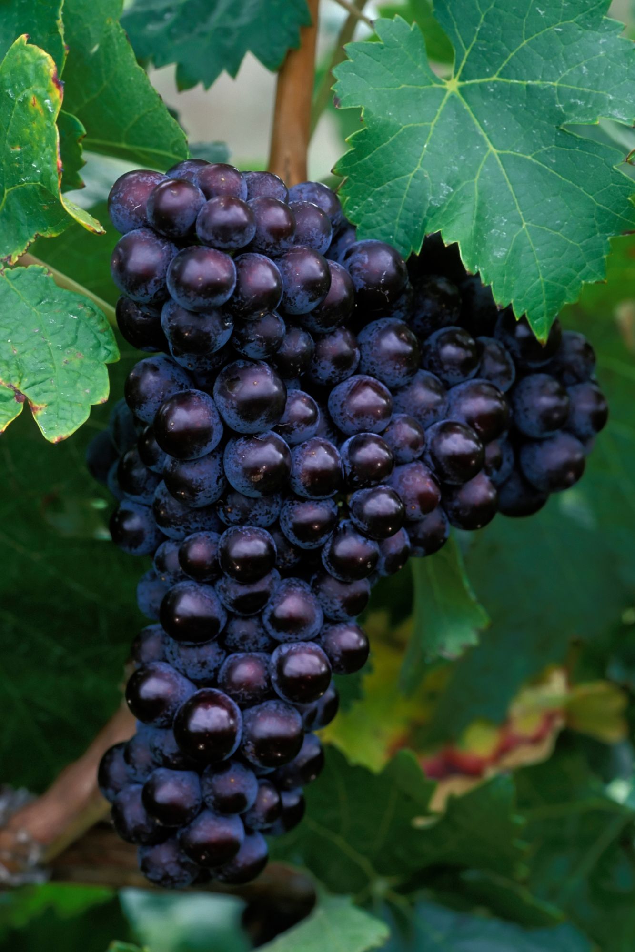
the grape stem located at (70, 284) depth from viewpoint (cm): 35
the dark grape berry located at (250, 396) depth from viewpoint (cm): 31
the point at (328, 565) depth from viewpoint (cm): 33
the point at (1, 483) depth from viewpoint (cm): 43
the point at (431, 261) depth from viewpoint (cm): 37
